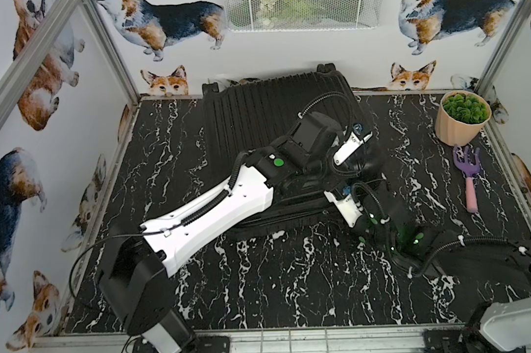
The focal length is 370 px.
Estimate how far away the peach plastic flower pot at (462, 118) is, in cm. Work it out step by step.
Endpoints: (435, 118), (490, 118)
True span ~ 14.7 cm
Apparent span = 490 - 435 = 55 px
Distance = focal length * true span / apparent span = 370 * 14.7 / 55 = 98.9 cm
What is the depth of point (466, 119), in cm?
103.4
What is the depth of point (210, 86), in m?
1.01
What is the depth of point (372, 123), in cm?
116.5
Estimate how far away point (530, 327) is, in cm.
54.9
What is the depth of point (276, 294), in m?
0.84
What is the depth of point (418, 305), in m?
0.82
